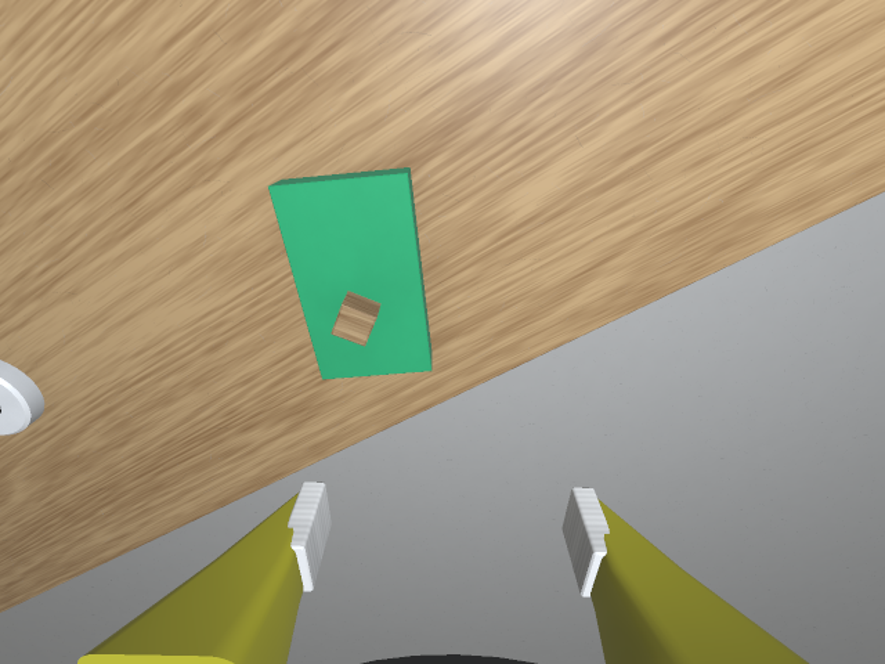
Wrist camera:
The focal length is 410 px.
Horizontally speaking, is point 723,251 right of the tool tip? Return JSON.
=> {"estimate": true}
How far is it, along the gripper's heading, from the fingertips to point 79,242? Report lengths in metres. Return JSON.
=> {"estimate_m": 0.258}
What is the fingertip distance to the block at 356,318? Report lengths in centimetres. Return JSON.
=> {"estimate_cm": 21.6}
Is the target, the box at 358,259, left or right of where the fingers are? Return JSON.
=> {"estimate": "left"}
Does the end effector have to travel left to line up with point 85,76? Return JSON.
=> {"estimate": true}
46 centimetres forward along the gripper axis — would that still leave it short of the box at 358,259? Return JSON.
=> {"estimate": false}
